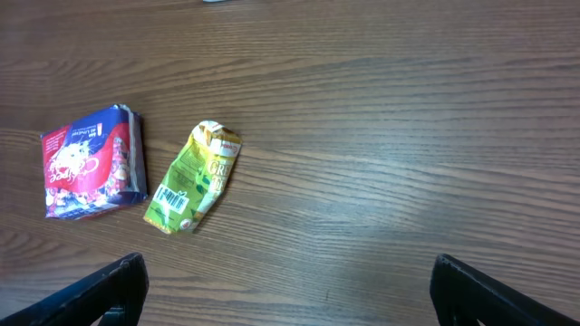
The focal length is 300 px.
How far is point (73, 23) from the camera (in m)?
0.499
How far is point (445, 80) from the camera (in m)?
0.318
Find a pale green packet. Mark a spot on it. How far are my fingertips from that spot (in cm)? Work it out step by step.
Where the fingertips would meet: pixel (286, 269), depth ≈ 9.5 cm
Pale green packet: pixel (192, 186), depth ≈ 33.6 cm
Forward = object depth − fingertip depth = 33.6 − 9.5 = 24.1 cm
Right of the fingertips ≈ -10.8 cm
Down from the fingertips ≈ -0.7 cm
Straight-line distance = √(forward² + right² + down²) = √(24.1² + (-10.8)² + (-0.7)²) = 26.4 cm
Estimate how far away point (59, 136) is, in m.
0.380
